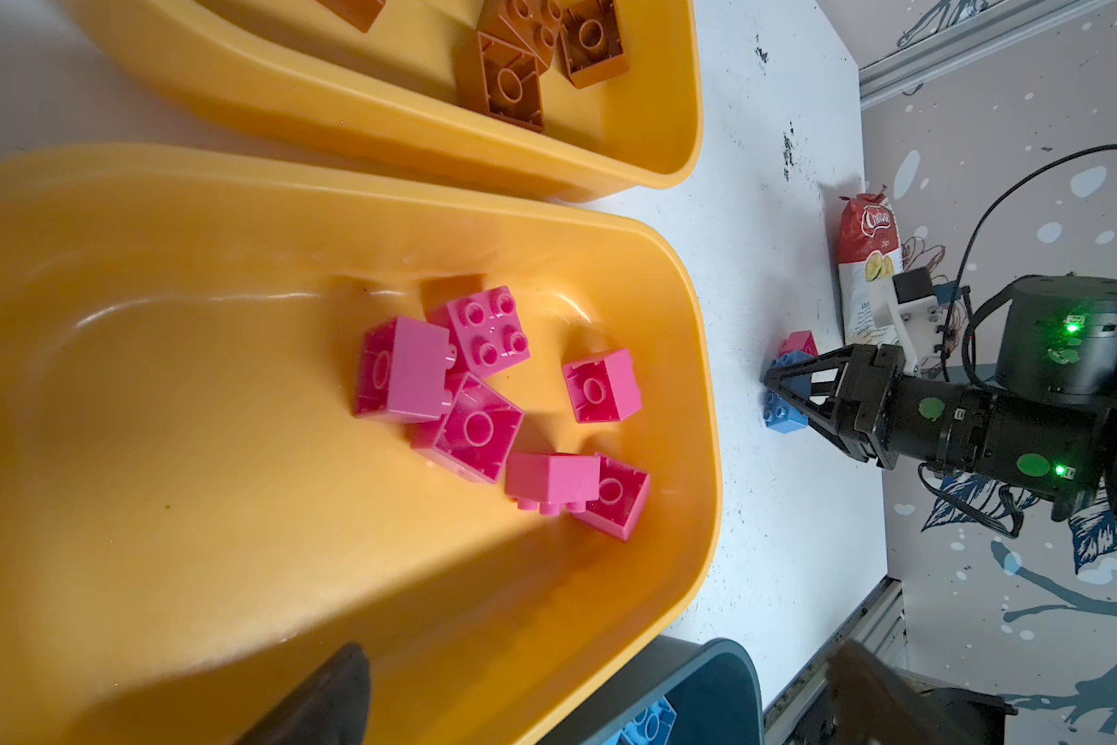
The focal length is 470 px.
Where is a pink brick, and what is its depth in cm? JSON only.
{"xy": [406, 348], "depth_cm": 16.0}
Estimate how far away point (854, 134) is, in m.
0.676
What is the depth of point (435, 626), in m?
0.194
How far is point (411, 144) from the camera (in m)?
0.161
